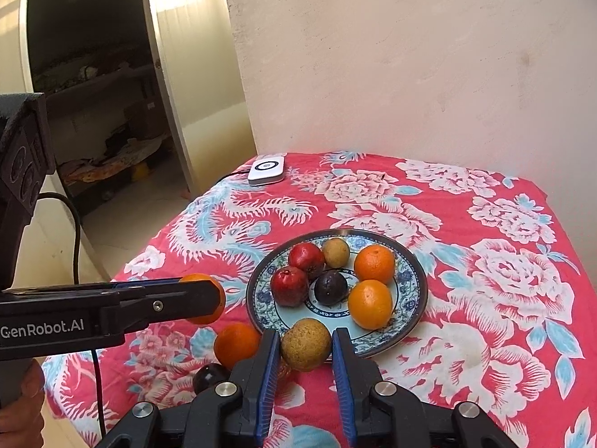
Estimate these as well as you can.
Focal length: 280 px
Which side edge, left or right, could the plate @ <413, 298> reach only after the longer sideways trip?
Left
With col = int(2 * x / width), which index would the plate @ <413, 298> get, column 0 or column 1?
Column 1
